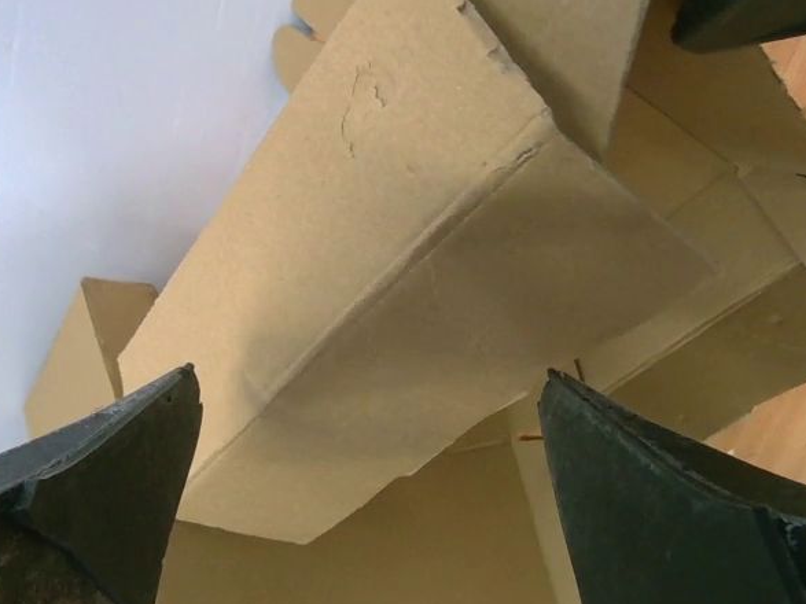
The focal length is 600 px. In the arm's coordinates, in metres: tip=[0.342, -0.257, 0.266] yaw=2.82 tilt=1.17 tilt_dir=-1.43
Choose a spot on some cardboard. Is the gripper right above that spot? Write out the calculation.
Cardboard: at (415, 264)
Spot straight below the gripper: (382, 379)
Offset right in the image ~ 0.024 m
Offset up in the image ~ 0.026 m
Image right, in the arm's axes = (cos(yaw), sin(yaw)) = (cos(2.82), sin(2.82)) = (-0.949, 0.316)
Image up, in the arm's axes = (-sin(yaw), cos(yaw)) = (-0.316, -0.949)
Move = offset right * image right + offset up * image up = 0.024 * (-0.949, 0.316) + 0.026 * (-0.316, -0.949) = (-0.031, -0.017) m
Goal = tip + move = (0.342, -0.257) + (-0.031, -0.017) = (0.311, -0.274) m
Distance to move = sqrt((-0.031)**2 + (-0.017)**2) = 0.035 m
Lined up (within 0.02 m)? 0.035 >= 0.02, so no
